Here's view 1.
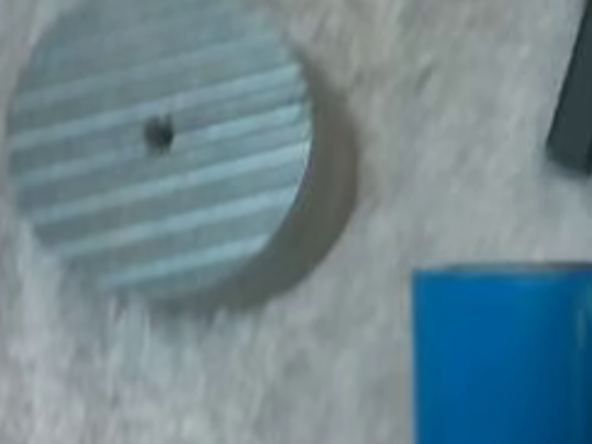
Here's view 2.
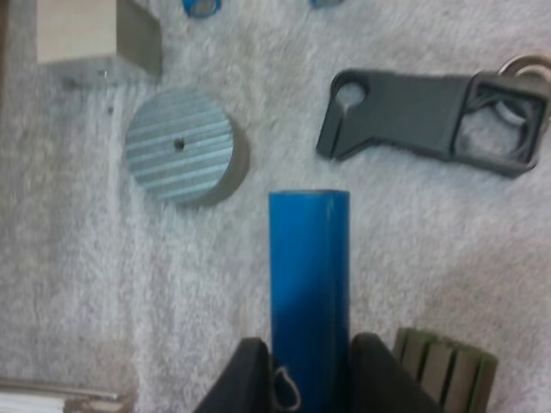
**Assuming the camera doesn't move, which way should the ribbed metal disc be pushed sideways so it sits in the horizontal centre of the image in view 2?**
right

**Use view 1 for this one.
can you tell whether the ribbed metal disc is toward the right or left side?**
left

